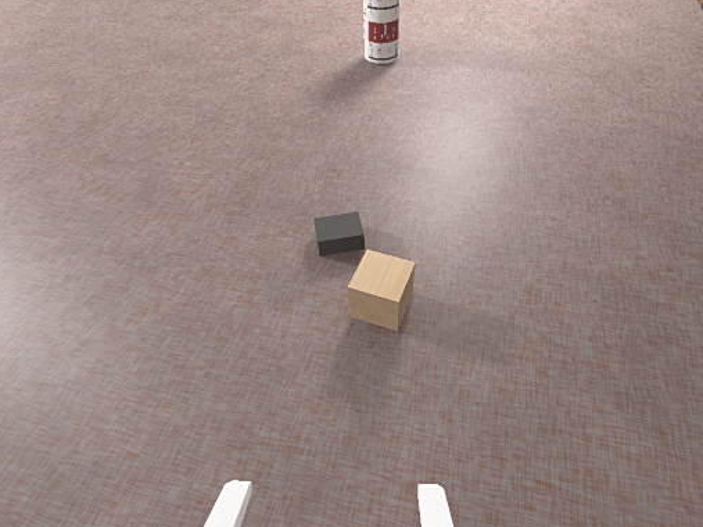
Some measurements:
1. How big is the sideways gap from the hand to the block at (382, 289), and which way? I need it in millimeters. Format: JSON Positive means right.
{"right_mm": 17}
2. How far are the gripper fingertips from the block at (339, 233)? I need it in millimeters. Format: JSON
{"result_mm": 296}
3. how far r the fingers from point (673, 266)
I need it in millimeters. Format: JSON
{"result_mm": 400}
